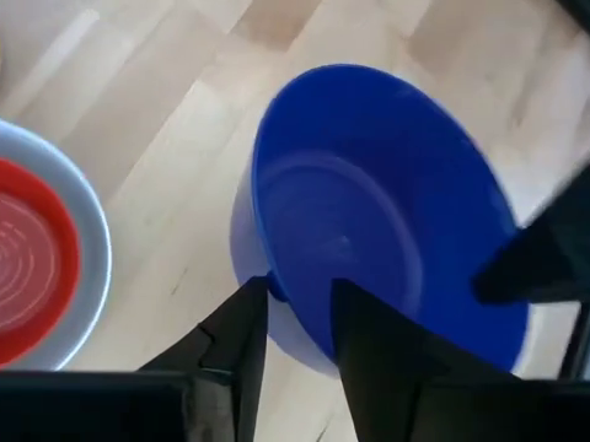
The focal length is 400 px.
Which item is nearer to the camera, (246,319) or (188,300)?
(246,319)

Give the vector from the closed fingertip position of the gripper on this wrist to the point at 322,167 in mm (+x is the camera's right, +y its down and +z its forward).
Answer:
(11, -44, 68)

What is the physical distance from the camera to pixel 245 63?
12.71 inches

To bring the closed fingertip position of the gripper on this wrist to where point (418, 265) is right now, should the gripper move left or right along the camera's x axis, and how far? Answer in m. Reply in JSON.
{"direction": "right", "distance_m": 0.057}

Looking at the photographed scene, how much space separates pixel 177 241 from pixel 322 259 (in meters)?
0.15

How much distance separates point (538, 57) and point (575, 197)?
0.41 m

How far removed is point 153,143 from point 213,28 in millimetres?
108

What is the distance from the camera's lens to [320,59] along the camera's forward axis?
13.89 inches

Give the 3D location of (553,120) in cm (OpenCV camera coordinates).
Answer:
(29.1, -11.3, 47.5)

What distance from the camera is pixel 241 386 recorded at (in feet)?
0.20

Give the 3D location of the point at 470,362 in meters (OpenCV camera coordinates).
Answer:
(0.027, 0.022, 0.065)

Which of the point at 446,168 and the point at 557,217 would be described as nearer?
the point at 557,217

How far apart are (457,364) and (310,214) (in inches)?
4.40

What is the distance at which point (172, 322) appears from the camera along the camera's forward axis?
0.914 ft

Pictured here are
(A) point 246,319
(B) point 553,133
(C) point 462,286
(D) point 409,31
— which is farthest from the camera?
(B) point 553,133

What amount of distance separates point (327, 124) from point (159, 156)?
0.16 meters

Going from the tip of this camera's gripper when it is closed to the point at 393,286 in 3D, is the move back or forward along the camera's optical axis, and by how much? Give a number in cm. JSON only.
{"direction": "forward", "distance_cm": 7.2}

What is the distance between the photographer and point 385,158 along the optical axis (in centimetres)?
18.3

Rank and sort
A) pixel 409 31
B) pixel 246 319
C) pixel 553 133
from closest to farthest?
pixel 246 319 < pixel 409 31 < pixel 553 133

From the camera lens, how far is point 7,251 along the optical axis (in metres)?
0.23

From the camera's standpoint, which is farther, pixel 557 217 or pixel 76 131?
pixel 76 131

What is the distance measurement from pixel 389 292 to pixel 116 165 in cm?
20.5

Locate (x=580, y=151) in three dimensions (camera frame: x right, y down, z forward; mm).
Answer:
(331, -81, 490)

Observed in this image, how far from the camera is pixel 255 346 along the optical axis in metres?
0.07

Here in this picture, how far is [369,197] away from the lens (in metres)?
0.19

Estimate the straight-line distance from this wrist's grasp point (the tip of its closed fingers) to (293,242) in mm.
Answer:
55

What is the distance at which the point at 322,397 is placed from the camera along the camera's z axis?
323mm
